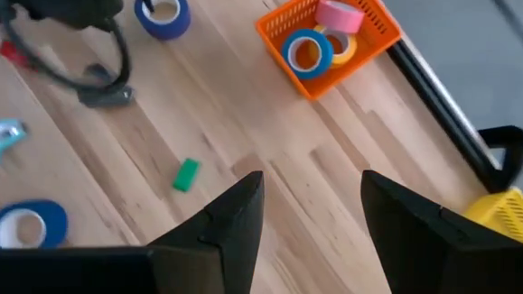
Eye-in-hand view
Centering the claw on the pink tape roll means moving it 5.0 cm right and 6.4 cm up.
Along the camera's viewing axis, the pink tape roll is 35.8 cm out.
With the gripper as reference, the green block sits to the left.
